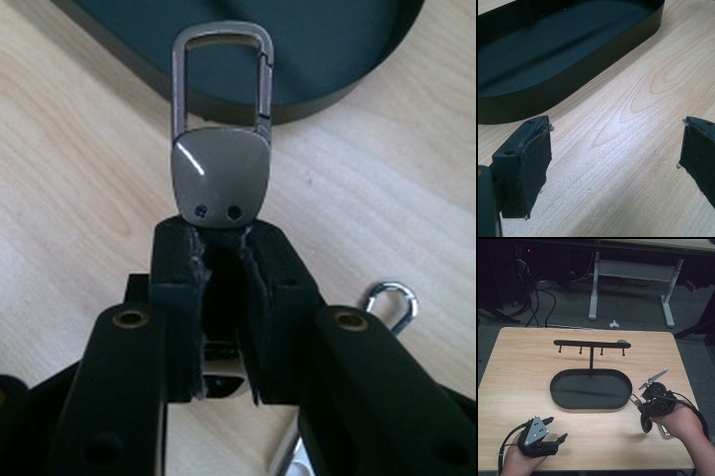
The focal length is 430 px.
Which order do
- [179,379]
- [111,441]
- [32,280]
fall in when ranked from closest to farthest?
[111,441]
[179,379]
[32,280]

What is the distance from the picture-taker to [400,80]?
230mm

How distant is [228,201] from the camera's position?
3.18 inches

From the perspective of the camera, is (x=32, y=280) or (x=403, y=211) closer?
(x=32, y=280)

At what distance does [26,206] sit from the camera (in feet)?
0.651

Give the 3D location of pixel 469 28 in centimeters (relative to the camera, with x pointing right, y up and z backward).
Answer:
(11.7, 10.7, -23.7)

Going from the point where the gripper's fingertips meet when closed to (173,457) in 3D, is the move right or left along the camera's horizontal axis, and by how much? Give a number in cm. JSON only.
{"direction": "left", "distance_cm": 2.4}

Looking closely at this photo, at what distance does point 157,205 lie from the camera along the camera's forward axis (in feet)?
0.683

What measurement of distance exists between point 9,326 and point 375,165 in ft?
0.644

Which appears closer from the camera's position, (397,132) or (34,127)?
(34,127)

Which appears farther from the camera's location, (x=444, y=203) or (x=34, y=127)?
(x=444, y=203)

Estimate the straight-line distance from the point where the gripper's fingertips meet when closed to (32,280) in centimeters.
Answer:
12.6

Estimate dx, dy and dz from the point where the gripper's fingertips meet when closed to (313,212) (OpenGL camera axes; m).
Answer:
(0.043, 0.019, -0.107)

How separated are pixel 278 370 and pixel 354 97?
0.598ft

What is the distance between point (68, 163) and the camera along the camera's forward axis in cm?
20.3

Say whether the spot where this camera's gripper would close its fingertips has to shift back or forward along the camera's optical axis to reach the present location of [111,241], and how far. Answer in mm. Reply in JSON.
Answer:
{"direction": "forward", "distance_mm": 91}

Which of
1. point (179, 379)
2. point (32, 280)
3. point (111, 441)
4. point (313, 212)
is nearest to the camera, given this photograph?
point (111, 441)

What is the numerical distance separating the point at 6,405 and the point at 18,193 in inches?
6.70

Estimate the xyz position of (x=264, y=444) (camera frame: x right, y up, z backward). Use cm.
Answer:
(1.2, -9.9, -20.9)

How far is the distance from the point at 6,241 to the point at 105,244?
1.91 inches

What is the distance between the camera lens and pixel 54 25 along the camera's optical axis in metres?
0.205

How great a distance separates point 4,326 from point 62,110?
0.359ft

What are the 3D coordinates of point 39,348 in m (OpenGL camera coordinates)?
(-0.095, -0.053, -0.196)

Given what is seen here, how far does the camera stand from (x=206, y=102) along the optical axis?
19.2 cm

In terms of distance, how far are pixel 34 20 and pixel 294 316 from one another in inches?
8.28

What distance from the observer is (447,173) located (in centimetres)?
23.0

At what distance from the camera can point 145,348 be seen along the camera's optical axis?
0.062 meters
